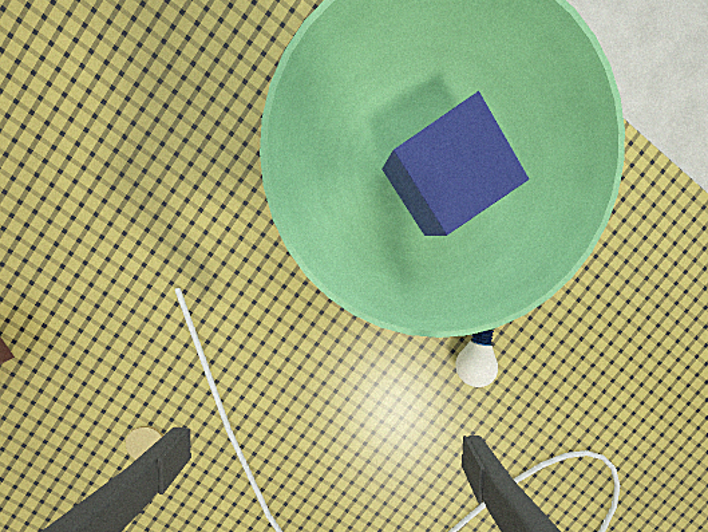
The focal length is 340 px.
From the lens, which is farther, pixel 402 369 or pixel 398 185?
pixel 402 369

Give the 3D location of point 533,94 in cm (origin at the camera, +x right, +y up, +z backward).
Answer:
(9.4, 8.9, -18.2)

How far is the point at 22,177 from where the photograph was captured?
196 mm

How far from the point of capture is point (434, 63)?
187 mm

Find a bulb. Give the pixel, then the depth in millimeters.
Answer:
(478,361), 191 millimeters

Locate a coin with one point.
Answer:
(141, 440)

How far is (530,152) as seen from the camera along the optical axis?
19.1 centimetres

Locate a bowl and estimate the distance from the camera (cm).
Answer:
[399,85], 19.1 cm

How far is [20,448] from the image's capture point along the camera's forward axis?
20.9 centimetres

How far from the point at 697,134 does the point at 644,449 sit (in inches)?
42.72

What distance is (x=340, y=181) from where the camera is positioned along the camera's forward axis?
194 millimetres

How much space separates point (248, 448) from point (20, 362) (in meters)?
0.142

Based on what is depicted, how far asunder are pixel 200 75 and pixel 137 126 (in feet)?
0.146

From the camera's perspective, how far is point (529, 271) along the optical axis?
17.9cm

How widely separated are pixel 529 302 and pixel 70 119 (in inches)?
10.25

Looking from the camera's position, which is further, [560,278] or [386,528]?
[386,528]

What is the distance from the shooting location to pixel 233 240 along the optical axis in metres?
0.202

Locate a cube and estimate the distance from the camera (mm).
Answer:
[454, 168], 154 mm

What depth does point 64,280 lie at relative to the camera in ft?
0.661

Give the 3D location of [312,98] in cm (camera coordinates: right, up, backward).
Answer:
(-2.0, 8.1, -17.3)
